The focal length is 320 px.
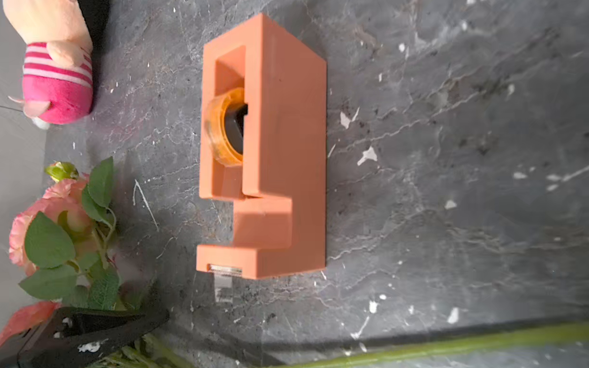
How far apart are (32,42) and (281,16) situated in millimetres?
322

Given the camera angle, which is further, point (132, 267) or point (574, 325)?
point (132, 267)

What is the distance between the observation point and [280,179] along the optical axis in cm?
15.2

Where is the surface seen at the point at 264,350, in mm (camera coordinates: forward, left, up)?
(201, 20, -101)

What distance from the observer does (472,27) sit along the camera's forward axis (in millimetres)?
150

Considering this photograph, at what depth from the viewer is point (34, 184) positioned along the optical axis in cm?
58.2

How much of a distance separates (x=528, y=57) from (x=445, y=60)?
32 millimetres

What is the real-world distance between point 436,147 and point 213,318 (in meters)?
0.187

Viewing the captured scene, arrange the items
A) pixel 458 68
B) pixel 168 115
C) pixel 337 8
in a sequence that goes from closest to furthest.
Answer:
pixel 458 68 < pixel 337 8 < pixel 168 115

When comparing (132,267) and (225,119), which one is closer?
(225,119)

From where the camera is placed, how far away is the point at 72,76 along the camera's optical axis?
37.3 cm

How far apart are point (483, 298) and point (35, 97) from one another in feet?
1.505

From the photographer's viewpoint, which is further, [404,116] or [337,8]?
[337,8]

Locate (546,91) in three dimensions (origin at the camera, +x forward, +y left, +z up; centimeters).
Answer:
(13.1, -9.8, 3.3)

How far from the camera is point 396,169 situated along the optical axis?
162 millimetres

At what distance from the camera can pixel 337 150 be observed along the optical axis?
0.184 meters

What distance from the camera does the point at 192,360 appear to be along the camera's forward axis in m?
0.244

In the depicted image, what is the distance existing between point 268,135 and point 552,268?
0.122 metres

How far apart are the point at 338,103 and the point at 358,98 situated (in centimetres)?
1.2

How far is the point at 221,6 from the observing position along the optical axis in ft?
0.876

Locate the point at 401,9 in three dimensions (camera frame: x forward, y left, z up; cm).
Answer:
(17.1, -5.4, 8.2)

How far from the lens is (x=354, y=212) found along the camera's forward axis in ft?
0.569

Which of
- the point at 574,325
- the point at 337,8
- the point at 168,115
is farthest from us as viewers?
the point at 168,115
